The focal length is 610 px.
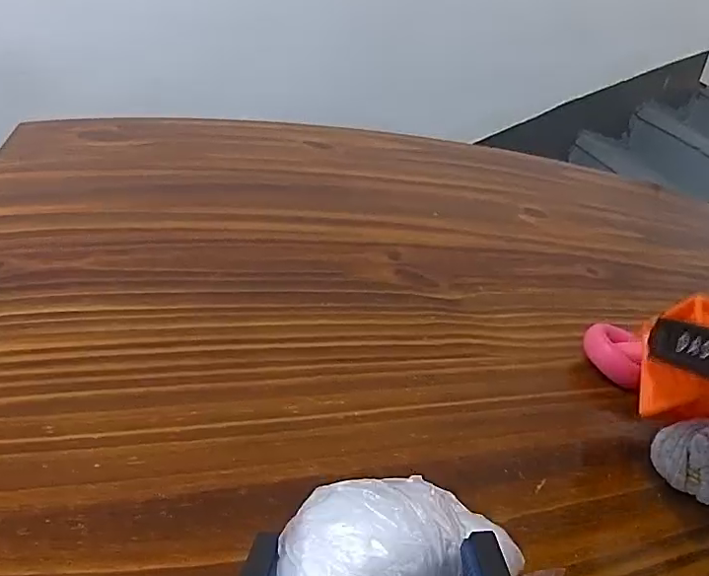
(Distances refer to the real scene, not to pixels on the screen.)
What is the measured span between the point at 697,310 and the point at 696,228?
1.650 ft

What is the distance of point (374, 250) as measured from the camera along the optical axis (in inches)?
16.53

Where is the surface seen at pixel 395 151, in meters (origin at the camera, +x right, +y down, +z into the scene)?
(0.043, -0.148, 0.643)

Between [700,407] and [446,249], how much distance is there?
0.738ft

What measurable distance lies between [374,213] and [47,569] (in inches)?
14.30

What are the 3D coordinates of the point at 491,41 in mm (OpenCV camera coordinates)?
(426, -804, 1811)

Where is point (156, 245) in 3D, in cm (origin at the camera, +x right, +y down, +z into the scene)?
(-12.5, -3.0, 37.2)

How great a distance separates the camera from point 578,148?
2.051 metres

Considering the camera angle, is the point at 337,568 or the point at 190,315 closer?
the point at 337,568

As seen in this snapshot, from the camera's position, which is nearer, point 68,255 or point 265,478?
point 265,478

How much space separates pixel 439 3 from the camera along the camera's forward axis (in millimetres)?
1714

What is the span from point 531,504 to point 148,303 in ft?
0.715

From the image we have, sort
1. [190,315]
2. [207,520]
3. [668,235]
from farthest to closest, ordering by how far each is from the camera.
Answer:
[668,235] > [190,315] > [207,520]

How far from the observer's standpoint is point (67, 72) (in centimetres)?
158.6

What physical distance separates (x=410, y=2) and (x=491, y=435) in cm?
171.4

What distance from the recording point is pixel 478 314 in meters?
0.368

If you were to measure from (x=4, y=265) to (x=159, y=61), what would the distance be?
4.985 feet

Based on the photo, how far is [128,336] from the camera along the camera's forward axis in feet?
0.938

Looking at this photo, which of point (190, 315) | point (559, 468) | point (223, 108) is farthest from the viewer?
point (223, 108)

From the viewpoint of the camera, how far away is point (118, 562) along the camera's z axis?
17.7 cm

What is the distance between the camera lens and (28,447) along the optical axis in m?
0.213

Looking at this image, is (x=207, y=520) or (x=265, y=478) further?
(x=265, y=478)

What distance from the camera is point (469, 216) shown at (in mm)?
514
